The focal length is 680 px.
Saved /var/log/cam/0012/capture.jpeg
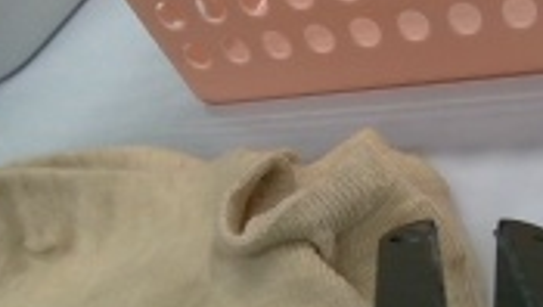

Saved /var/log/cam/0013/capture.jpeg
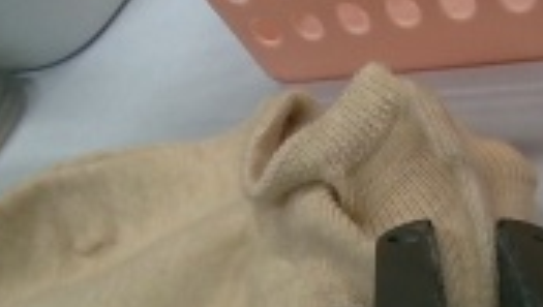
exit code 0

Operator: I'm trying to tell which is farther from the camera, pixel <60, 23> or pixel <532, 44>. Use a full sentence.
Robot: Checking pixel <60, 23> against pixel <532, 44>, the farther from the camera turns out to be pixel <60, 23>.
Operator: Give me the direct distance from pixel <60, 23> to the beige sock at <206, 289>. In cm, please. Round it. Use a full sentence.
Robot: Measured in 3D, the distance from pixel <60, 23> to the beige sock at <206, 289> is 19 cm.
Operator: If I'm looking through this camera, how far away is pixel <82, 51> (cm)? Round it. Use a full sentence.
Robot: Pixel <82, 51> has a depth from the camera of 32 cm.
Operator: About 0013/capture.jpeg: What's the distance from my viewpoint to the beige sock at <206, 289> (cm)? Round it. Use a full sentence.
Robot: The depth at the beige sock at <206, 289> is 16 cm.
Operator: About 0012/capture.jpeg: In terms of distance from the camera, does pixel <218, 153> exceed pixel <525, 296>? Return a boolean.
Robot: True
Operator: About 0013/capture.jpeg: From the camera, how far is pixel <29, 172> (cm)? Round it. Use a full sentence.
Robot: The camera sees pixel <29, 172> at a depth of 27 cm.
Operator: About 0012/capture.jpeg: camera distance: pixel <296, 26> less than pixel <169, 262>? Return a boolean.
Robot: False
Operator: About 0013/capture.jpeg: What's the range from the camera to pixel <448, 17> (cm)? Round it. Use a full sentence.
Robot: From the lens, pixel <448, 17> is about 17 cm away.
